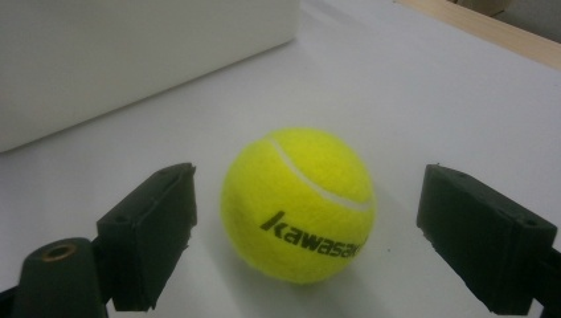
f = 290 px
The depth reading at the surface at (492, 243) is 3 inches.
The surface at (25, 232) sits 6 inches from the camera.
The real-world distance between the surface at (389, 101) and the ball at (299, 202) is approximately 6 inches.
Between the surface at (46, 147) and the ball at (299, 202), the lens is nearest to the ball at (299, 202).
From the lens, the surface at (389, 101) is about 9 inches away.
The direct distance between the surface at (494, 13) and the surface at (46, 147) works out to 86 inches.
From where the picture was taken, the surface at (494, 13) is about 65 inches away.
